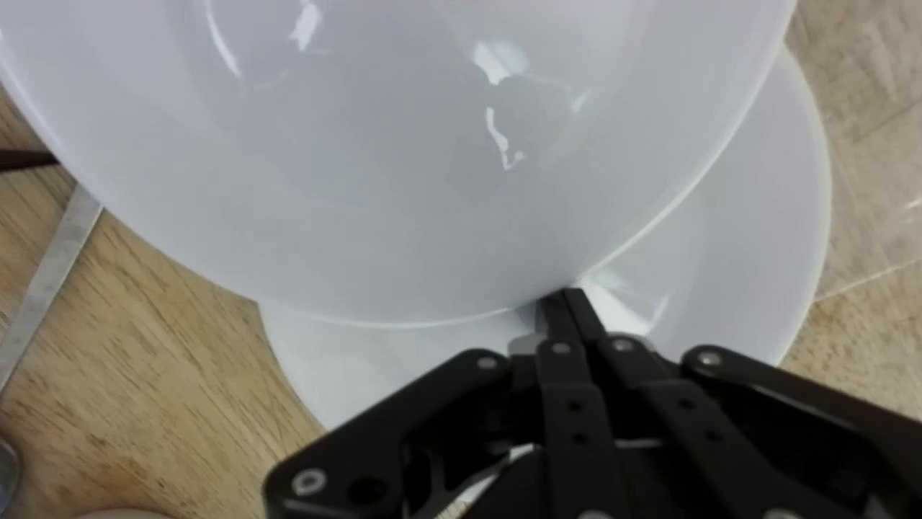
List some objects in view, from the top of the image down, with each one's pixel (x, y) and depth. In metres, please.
metal spoon: [82, 212]; 0.149 m
white plate: [737, 265]; 0.168 m

